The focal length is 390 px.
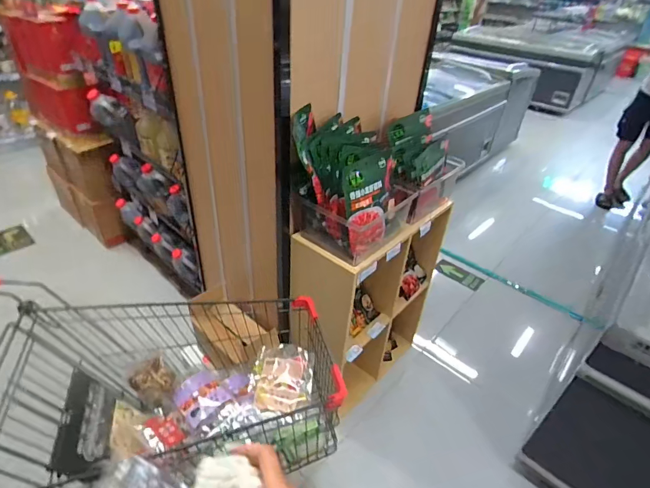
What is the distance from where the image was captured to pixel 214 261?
167.6 centimetres

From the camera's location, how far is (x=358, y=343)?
1411 millimetres

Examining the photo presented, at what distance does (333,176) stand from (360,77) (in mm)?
471

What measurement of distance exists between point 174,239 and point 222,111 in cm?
111.8

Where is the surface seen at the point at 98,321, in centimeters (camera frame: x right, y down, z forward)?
(-57.0, 19.5, 97.1)

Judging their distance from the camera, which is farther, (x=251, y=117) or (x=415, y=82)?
(x=415, y=82)

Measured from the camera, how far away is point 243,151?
1182 millimetres

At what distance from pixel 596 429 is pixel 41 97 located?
9.736 feet

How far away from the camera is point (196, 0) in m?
1.053

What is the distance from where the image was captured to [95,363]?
3.392ft

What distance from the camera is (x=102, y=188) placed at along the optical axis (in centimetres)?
235.3

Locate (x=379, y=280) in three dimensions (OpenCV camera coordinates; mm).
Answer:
(215, 143, 1524)

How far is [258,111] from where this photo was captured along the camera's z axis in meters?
1.050

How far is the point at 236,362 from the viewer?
114.5cm

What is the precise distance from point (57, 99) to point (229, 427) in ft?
6.926

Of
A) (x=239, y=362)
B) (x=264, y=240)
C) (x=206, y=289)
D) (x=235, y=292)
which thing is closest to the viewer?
(x=239, y=362)

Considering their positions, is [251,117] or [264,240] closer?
[251,117]

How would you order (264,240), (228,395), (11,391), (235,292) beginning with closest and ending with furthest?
(11,391) → (228,395) → (264,240) → (235,292)

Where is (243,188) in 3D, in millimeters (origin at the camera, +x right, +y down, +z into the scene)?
(-267, -182, 1262)

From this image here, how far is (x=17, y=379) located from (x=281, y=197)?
743 millimetres

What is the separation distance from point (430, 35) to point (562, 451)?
4.916 feet

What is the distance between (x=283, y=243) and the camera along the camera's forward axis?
4.133 ft
